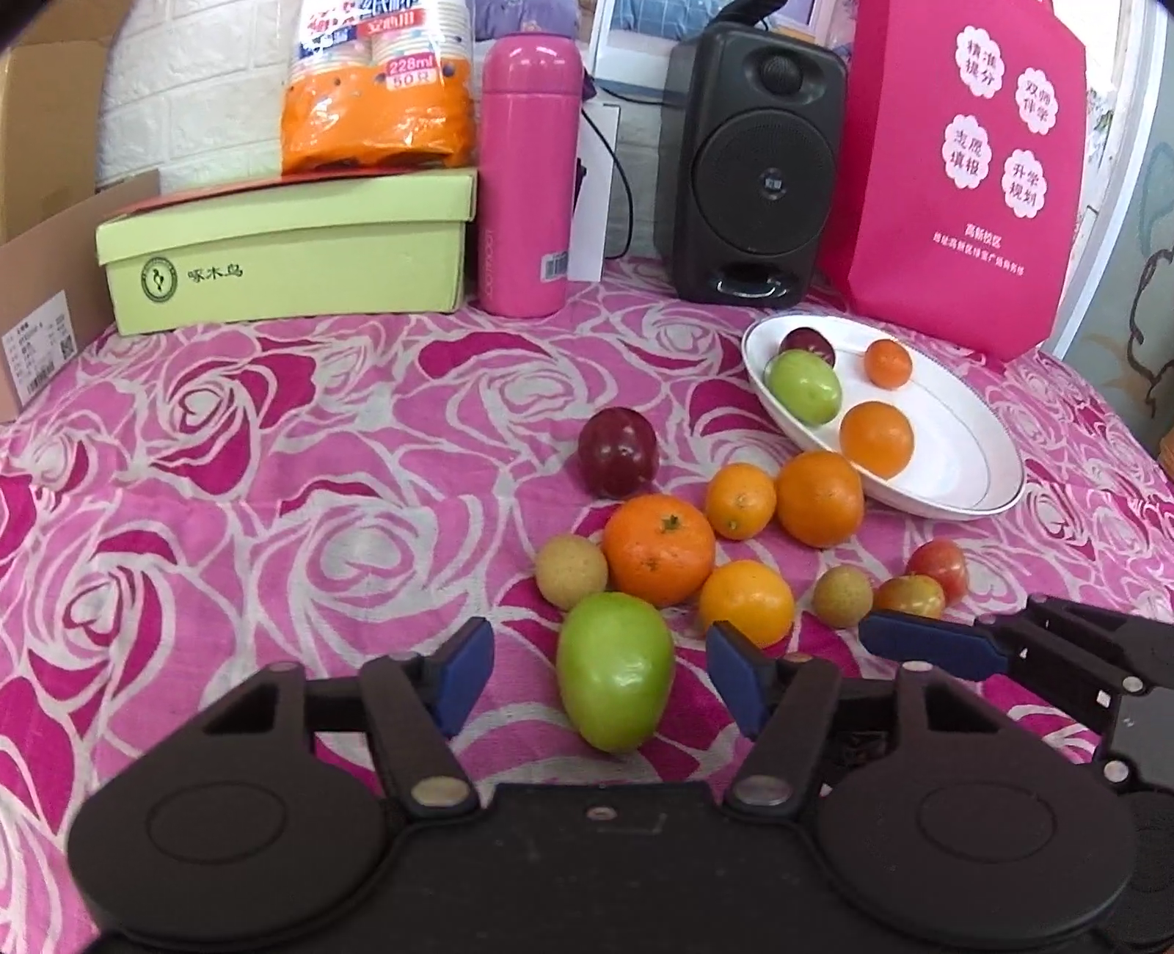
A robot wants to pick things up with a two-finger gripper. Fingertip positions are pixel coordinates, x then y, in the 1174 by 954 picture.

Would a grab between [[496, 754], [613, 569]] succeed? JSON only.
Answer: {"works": false, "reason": "blocked"}

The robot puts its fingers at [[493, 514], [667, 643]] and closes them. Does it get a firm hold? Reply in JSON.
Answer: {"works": false, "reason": "finger_hits_object"}

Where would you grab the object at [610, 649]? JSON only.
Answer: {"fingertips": [[519, 677], [699, 688]]}

